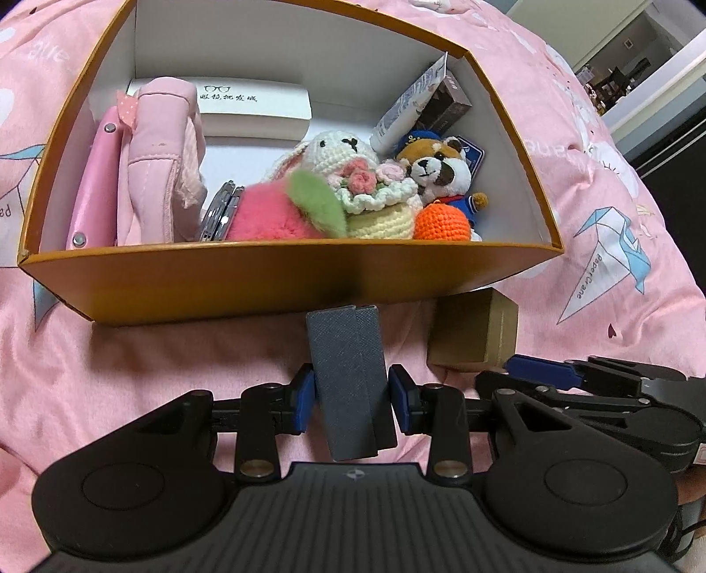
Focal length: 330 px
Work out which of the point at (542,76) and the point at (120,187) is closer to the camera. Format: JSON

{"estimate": "point at (120,187)"}

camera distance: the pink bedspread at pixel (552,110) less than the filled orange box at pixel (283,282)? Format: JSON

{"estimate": false}

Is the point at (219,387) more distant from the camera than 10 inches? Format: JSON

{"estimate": false}

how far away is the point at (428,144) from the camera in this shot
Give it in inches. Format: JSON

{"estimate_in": 9.9}

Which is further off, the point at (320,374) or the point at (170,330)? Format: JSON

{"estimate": "point at (170,330)"}

